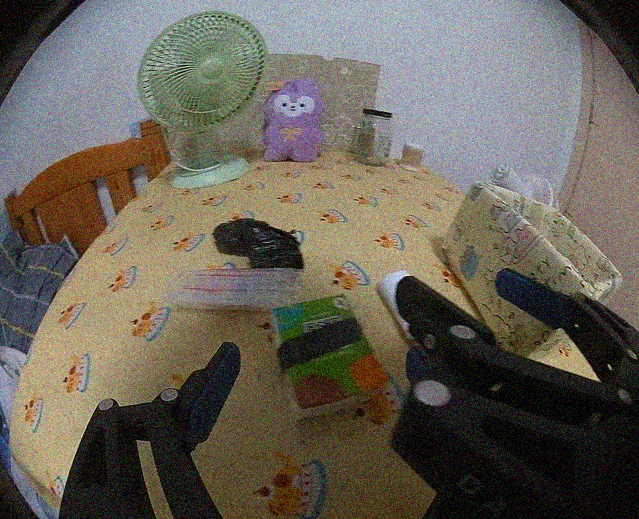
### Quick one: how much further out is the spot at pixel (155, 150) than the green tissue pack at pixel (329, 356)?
The range offset of the spot at pixel (155, 150) beyond the green tissue pack at pixel (329, 356) is 33.2 centimeters.

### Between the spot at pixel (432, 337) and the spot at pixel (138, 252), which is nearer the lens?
Measured from the camera, the closer of the spot at pixel (138, 252) and the spot at pixel (432, 337) is the spot at pixel (432, 337).

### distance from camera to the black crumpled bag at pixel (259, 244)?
The range from the camera to the black crumpled bag at pixel (259, 244) is 20.6 centimeters.

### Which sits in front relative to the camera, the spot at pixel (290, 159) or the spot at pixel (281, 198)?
From the camera's viewpoint, the closer of the spot at pixel (290, 159) and the spot at pixel (281, 198) is the spot at pixel (281, 198).

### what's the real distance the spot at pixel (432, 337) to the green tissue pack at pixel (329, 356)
Measured in 3D, the distance from the spot at pixel (432, 337) to the green tissue pack at pixel (329, 356) is 7.2 centimeters.

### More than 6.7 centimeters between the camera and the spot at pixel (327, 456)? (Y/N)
Y

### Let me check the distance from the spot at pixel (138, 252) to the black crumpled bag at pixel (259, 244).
A string stretched from the spot at pixel (138, 252) to the black crumpled bag at pixel (259, 244) would measure 16.4 centimeters.

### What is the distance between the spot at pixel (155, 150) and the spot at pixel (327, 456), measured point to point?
The spot at pixel (327, 456) lies at a distance from the spot at pixel (155, 150) of about 71.1 centimeters.

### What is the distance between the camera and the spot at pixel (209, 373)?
The spot at pixel (209, 373) lies at roughly 8.1 centimeters from the camera.

